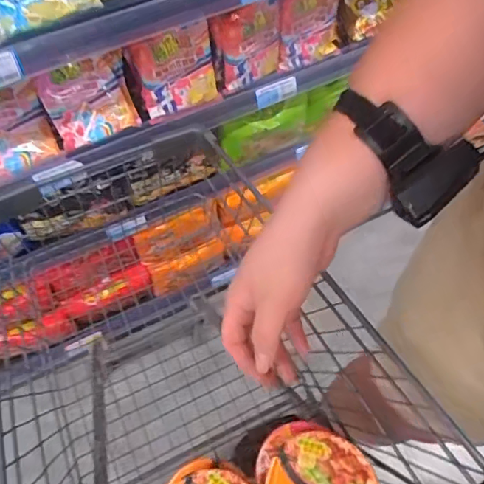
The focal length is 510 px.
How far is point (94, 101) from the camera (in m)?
0.77
